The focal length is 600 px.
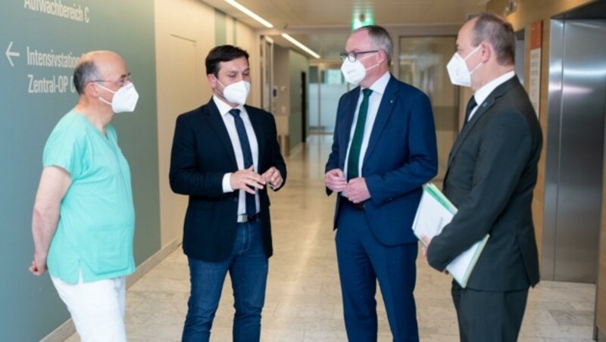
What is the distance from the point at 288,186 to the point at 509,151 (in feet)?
27.9

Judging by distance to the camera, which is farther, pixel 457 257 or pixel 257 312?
pixel 257 312

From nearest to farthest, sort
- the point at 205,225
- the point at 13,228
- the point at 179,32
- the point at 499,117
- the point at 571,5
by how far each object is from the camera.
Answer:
the point at 499,117
the point at 205,225
the point at 13,228
the point at 571,5
the point at 179,32

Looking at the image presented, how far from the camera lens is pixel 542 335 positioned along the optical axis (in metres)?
3.95

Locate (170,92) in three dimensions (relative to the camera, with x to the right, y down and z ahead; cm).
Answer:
(-137, -81, 622)

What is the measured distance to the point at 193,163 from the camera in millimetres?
2809

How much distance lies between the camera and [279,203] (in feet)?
28.9

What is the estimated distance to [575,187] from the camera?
5004mm

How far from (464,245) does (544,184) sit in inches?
131

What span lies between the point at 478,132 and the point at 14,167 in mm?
2546

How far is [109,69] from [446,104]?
340 inches

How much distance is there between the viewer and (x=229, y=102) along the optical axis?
113 inches

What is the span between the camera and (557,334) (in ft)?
13.0

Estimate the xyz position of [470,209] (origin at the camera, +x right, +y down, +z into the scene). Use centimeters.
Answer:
(57, 13, 203)

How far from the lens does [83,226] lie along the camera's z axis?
2.27 m

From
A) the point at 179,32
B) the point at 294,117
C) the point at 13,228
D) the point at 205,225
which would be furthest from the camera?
the point at 294,117

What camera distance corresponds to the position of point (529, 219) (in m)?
2.16

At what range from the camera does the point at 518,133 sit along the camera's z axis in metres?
1.99

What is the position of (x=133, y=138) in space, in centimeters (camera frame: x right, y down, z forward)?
(-145, -28, 514)

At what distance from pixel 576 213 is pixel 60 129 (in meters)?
4.27

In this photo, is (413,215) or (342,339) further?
(342,339)

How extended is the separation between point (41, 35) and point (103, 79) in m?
1.53

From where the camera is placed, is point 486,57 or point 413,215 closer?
point 486,57
